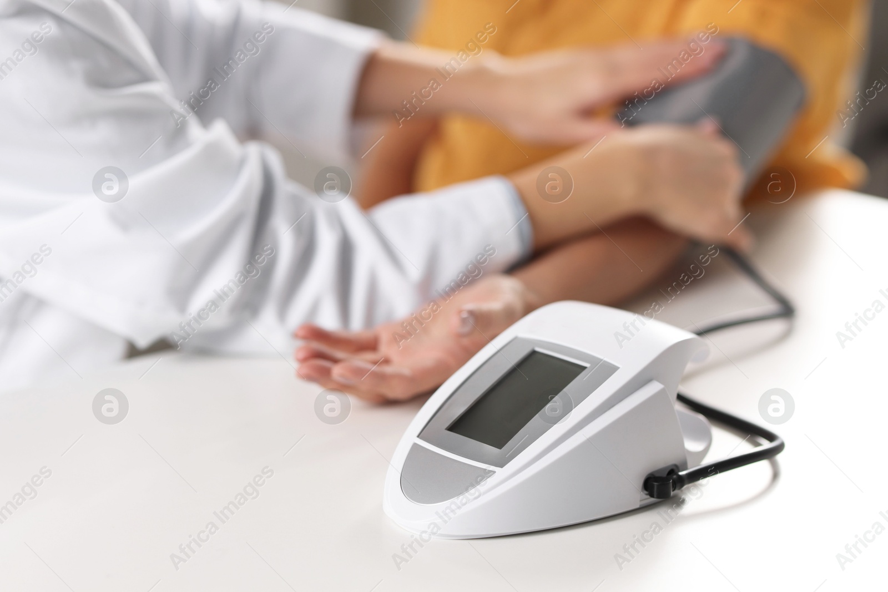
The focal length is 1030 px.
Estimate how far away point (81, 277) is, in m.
0.559
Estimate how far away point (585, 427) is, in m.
0.448
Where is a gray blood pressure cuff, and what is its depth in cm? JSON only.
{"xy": [731, 102], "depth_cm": 72.8}
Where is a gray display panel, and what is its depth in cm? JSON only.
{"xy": [536, 421], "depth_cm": 46.0}
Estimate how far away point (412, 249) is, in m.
0.633
